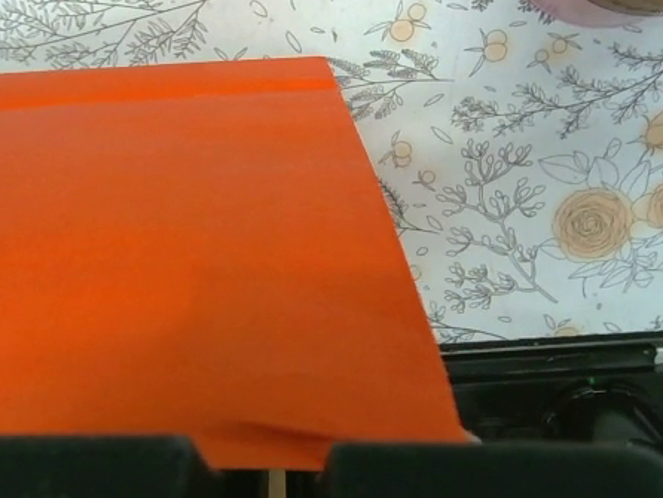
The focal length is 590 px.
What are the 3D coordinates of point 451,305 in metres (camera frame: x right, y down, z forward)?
(0.068, 0.032, 0.339)

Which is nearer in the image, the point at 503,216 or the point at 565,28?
the point at 565,28

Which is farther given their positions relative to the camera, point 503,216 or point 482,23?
point 503,216

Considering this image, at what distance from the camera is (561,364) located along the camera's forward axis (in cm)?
34.2

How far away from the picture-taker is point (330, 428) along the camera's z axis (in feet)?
0.26

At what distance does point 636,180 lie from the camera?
311mm

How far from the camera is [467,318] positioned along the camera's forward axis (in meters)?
0.34

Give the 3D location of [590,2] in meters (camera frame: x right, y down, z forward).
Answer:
(0.099, -0.095, 0.233)

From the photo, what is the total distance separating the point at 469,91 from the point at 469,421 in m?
0.19

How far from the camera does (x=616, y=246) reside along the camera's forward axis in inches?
12.65

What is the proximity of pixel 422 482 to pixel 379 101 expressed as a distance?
29.3 centimetres

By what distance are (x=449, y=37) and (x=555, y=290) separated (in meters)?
0.15

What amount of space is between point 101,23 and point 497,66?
0.692 feet

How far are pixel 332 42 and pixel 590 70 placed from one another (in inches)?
5.07

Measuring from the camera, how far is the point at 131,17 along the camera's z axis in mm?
310

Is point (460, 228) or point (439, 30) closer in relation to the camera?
point (439, 30)

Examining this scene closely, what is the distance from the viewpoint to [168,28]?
1.016 ft

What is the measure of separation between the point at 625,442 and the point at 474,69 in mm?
195

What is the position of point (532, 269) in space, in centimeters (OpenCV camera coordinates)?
(11.0, 1.2, 32.9)

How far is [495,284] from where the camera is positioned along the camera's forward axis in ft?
1.09

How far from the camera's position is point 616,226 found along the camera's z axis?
0.32 meters
